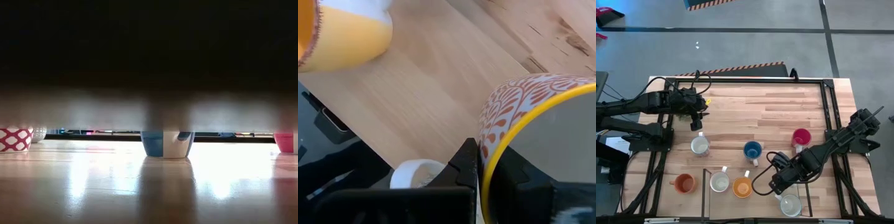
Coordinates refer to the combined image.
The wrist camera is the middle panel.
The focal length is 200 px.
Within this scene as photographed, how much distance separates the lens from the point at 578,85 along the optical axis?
0.221ft

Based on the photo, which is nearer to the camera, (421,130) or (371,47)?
(371,47)

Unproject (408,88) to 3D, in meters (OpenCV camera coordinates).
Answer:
(-0.043, -0.027, 0.234)

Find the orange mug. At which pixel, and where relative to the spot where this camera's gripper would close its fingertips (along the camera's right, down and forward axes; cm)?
[329,31], offset (-9.5, -7.0, 2.7)

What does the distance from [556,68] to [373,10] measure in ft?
0.640

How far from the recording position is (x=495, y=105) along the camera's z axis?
4.24 inches

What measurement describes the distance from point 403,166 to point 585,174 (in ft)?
0.415

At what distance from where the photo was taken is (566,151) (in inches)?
4.77

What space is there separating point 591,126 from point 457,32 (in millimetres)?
147

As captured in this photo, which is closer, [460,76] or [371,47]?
[371,47]

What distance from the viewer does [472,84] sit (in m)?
0.210

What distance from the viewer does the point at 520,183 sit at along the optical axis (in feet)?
0.192

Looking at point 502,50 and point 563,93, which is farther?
point 502,50

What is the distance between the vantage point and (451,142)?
23.3 centimetres

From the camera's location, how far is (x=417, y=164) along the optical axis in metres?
0.166

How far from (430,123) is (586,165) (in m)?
0.159

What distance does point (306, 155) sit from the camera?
1.538 m

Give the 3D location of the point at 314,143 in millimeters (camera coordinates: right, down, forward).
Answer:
(-926, 220, 1485)
